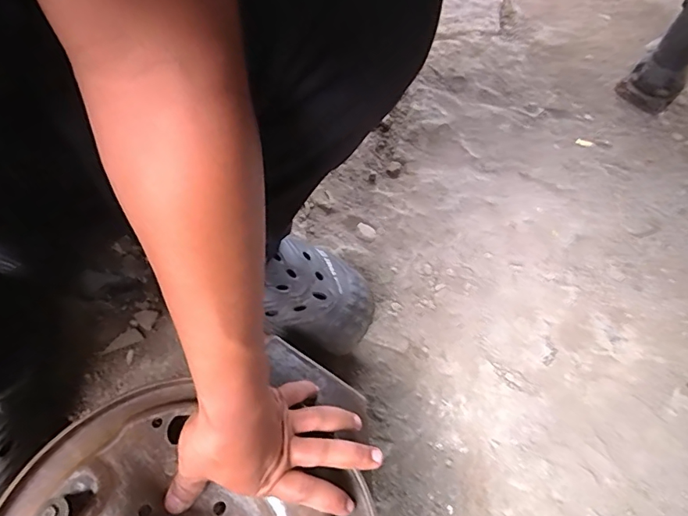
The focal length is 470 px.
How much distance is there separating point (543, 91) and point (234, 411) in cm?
73.0

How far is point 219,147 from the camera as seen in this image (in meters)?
0.214

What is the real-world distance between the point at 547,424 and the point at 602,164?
1.313ft

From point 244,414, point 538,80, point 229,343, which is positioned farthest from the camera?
point 538,80

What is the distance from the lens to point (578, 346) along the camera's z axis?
548mm

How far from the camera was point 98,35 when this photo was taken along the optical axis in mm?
187

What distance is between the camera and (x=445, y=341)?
1.833 feet

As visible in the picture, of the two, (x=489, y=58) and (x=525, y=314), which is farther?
(x=489, y=58)

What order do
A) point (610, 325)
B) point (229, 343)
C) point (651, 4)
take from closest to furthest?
point (229, 343)
point (610, 325)
point (651, 4)

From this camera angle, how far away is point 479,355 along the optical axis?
551 millimetres

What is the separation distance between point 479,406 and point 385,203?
0.293 m

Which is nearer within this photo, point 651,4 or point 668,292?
point 668,292

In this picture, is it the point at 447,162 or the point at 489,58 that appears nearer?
the point at 447,162

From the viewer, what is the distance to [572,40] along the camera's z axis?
2.780 feet

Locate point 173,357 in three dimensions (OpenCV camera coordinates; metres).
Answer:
(-0.190, 0.111, 0.530)

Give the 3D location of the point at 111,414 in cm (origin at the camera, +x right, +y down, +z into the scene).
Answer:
(-20.4, 13.7, 41.7)

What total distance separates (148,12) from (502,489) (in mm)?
499

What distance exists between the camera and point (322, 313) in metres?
0.498

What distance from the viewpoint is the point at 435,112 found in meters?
0.727

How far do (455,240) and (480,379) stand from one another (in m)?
0.190

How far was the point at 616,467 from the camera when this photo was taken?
1.566ft

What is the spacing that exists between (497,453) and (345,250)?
29.6cm

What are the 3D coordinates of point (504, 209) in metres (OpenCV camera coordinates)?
(0.228, -0.068, 0.655)
